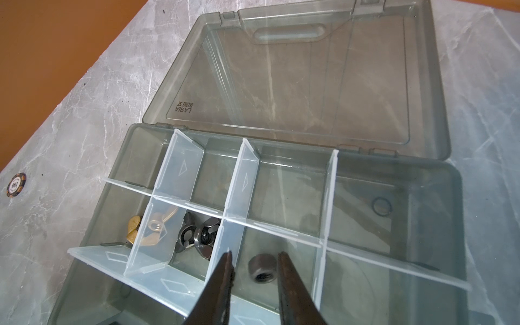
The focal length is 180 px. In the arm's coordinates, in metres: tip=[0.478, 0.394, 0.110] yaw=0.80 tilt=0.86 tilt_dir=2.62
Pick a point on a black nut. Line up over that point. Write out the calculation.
Black nut: at (262, 263)
Where the gripper would land: (277, 247)
Offset right in the image ≈ -0.011 m
Offset up in the image ≈ -0.011 m
Image right, in the arm's axes = (cos(yaw), sin(yaw)) = (cos(0.80), sin(0.80)) = (0.697, 0.717)
Image up, in the arm's axes = (-sin(yaw), cos(yaw)) = (-0.717, 0.697)
Move = offset right * image right + offset up * image up = -0.011 * (0.697, 0.717) + (-0.011) * (-0.717, 0.697) = (0.000, -0.016) m
Goal = tip + move = (0.478, 0.394) + (0.000, -0.016) = (0.478, 0.378) m
Length of the move = sqrt(0.000^2 + (-0.016)^2) = 0.016 m
Lined up to begin with (within 0.02 m)? 0.016 < 0.02, so yes
